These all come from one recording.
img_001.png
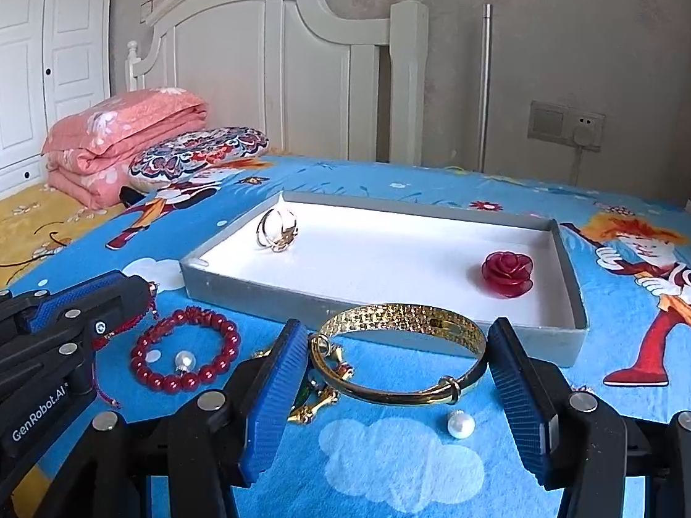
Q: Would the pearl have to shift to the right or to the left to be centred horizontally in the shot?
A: Left.
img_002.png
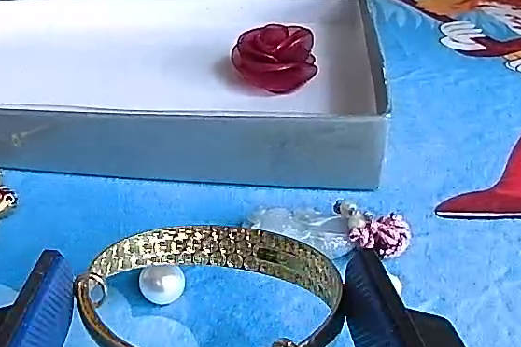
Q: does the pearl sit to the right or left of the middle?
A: Left.
